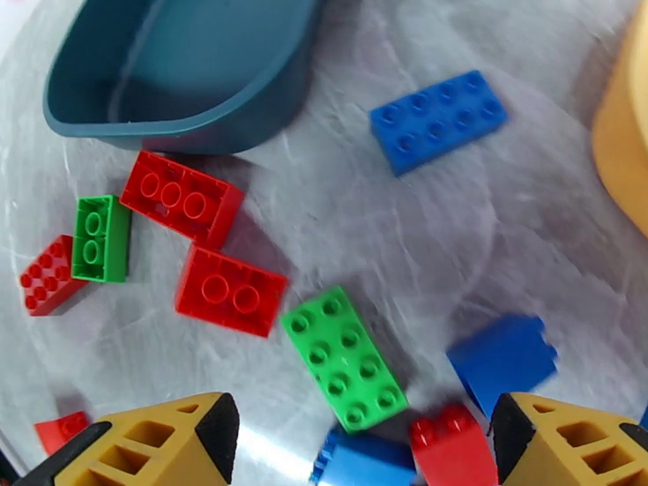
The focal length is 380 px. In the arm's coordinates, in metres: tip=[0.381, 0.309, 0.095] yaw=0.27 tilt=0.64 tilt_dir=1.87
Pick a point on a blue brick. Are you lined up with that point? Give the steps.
Blue brick: at (505, 361)
Going straight down, the gripper lands at: (371, 370)
Gap right in the picture ≈ 0.057 m
Gap up in the picture ≈ 0.002 m
Picture right, in the arm's axes = (cos(yaw), sin(yaw)) = (cos(0.27), sin(0.27)) = (0.964, 0.267)
Picture up, in the arm's axes = (-sin(yaw), cos(yaw)) = (-0.267, 0.964)
Move = gap right * picture right + gap up * picture up = 0.057 * (0.964, 0.267) + 0.002 * (-0.267, 0.964) = (0.054, 0.017) m
Goal = tip + move = (0.381, 0.309) + (0.054, 0.017) = (0.435, 0.326) m
Distance to move = sqrt(0.054^2 + 0.017^2) = 0.057 m
Lined up (within 0.02 m)? 0.057 >= 0.02, so no
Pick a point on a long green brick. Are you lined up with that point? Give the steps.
Long green brick: at (345, 368)
Going straight down, the gripper lands at: (371, 370)
Gap right in the picture ≈ -0.011 m
Gap up in the picture ≈ 0.000 m
Picture right, in the arm's axes = (cos(yaw), sin(yaw)) = (cos(0.27), sin(0.27)) = (0.964, 0.267)
Picture up, in the arm's axes = (-sin(yaw), cos(yaw)) = (-0.267, 0.964)
Move = gap right * picture right + gap up * picture up = -0.011 * (0.964, 0.267) + 0.000 * (-0.267, 0.964) = (-0.011, -0.003) m
Goal = tip + move = (0.381, 0.309) + (-0.011, -0.003) = (0.370, 0.306) m
Distance to move = sqrt((-0.011)^2 + (-0.003)^2) = 0.011 m
Lined up (within 0.02 m)? 0.011 < 0.02, so yes
